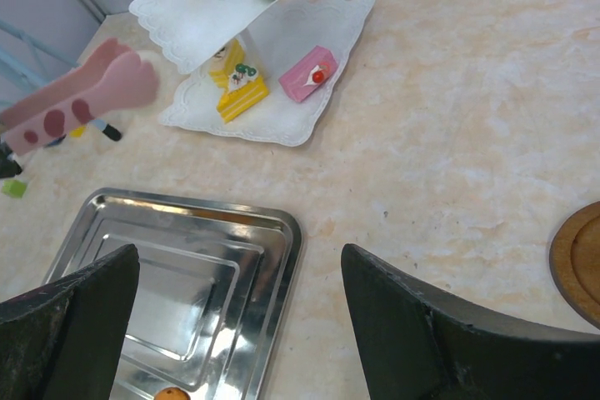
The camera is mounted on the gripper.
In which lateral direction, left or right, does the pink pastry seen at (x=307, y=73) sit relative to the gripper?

right

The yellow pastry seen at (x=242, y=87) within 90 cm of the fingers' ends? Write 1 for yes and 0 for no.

1

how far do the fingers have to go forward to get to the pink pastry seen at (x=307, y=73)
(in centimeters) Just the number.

31.4

